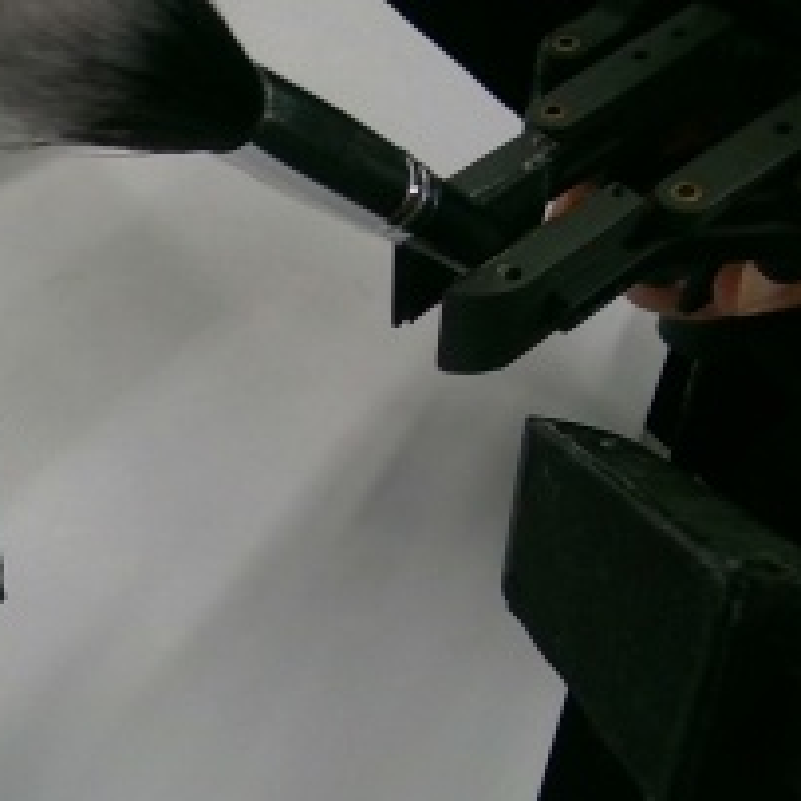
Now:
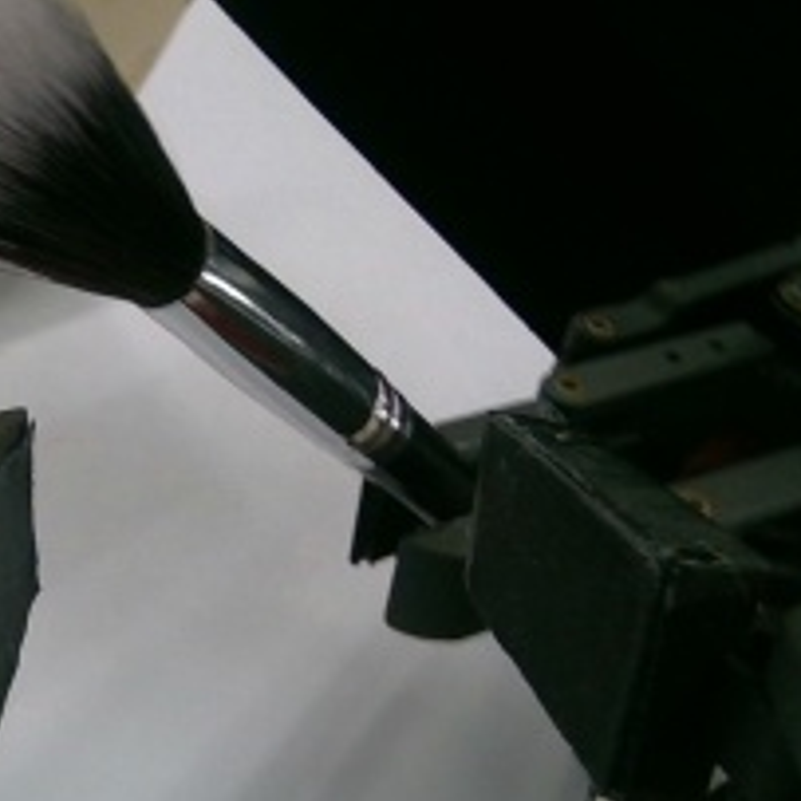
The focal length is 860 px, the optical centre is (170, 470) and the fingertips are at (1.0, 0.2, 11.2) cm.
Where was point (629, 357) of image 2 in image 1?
[600, 67]
